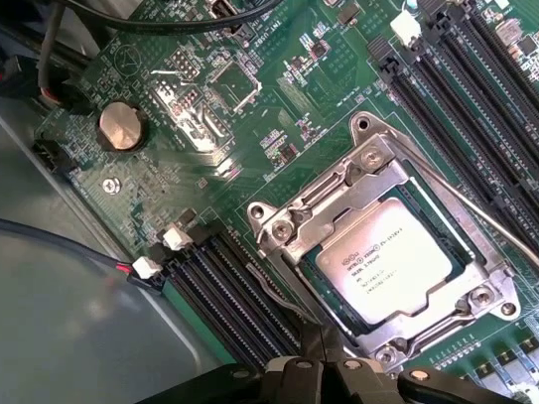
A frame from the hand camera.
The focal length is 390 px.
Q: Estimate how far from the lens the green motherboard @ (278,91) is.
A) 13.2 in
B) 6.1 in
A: B
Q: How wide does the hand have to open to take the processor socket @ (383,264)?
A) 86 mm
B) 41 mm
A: B
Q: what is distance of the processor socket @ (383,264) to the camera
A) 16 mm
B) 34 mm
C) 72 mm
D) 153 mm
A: D
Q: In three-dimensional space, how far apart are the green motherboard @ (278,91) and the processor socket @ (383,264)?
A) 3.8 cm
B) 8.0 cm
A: B
